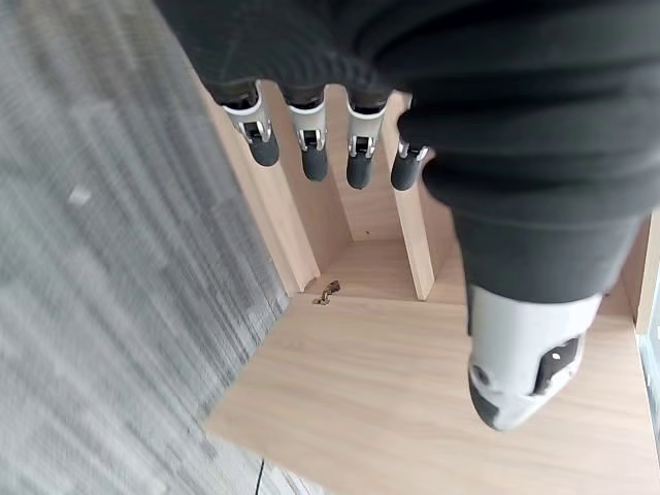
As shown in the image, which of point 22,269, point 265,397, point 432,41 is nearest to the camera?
point 432,41

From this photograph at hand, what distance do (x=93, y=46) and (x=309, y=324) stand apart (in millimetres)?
664

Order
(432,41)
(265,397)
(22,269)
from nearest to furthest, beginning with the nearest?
1. (432,41)
2. (22,269)
3. (265,397)

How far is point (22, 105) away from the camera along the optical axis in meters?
0.48

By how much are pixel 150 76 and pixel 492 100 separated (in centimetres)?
77.3

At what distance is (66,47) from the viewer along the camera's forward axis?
0.53 meters

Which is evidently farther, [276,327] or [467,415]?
[276,327]

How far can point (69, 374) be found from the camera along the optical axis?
52.6 centimetres

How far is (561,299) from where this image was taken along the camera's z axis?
68mm

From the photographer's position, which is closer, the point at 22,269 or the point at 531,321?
the point at 531,321

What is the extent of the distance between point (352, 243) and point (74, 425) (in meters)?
0.74

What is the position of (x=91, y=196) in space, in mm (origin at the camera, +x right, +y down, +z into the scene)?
(-418, -118, 555)

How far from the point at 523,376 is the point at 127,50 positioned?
31.43 inches

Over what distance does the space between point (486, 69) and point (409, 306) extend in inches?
26.47

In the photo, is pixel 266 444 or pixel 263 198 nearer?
pixel 266 444

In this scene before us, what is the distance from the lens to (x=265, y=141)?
0.17 meters

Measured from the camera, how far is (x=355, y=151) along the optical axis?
0.531 ft

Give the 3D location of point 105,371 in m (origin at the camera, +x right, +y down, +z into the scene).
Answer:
(-0.402, 0.186, 0.567)

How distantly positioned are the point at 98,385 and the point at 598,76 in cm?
71.8

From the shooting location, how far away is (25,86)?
484 millimetres

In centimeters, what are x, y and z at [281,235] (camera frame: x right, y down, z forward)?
(-13.5, -7.4, 79.4)

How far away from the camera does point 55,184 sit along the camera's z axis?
1.691ft

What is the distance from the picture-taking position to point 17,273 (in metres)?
0.48
